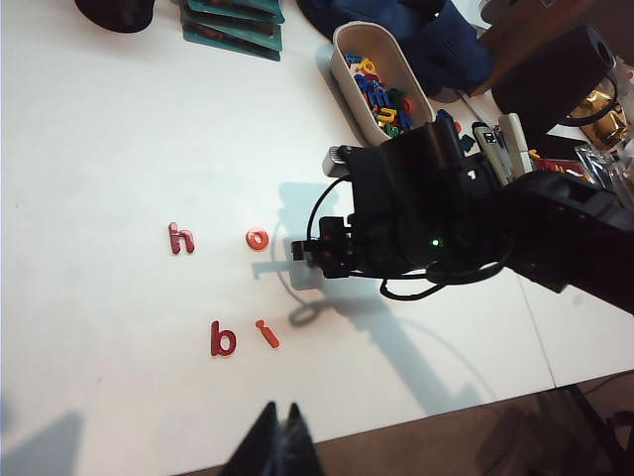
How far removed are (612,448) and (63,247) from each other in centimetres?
190.9

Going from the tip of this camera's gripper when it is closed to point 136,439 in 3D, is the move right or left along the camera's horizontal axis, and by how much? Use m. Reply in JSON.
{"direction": "left", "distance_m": 0.145}

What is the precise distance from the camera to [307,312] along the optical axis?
0.49 meters

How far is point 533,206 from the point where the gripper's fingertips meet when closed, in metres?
0.24

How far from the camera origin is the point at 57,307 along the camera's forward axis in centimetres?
37.9

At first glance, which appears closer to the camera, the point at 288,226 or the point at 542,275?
the point at 542,275

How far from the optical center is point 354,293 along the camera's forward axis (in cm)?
52.8

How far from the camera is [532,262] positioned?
0.941 feet

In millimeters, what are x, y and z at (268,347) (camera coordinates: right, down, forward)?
(-57, 109, 452)

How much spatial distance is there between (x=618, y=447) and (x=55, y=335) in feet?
6.22

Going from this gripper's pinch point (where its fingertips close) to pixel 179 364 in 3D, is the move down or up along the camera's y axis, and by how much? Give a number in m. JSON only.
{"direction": "down", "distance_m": 0.075}

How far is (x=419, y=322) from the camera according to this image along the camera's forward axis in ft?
1.83

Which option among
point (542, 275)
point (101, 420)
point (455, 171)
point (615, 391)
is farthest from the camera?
point (615, 391)

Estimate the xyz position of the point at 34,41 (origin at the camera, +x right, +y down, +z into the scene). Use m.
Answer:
(-0.299, -0.203, 0.461)

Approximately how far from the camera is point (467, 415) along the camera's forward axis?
1434mm

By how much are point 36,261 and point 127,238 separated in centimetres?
7.5

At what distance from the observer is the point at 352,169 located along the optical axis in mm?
432

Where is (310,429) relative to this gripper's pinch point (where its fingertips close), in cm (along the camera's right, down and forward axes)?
(-0.5, 14.7, 34.3)

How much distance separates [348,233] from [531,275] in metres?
0.18

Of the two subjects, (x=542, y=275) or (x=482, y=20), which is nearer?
(x=542, y=275)

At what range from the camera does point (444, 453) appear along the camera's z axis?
1.34 m

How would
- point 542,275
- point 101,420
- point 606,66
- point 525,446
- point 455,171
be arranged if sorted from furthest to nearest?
point 525,446 → point 606,66 → point 101,420 → point 455,171 → point 542,275

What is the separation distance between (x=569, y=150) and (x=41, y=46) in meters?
0.91

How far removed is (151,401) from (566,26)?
74.1 centimetres

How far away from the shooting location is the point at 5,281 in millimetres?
368

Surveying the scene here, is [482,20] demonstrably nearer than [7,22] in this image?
No

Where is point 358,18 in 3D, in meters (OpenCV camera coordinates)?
(0.048, -0.324, 0.663)
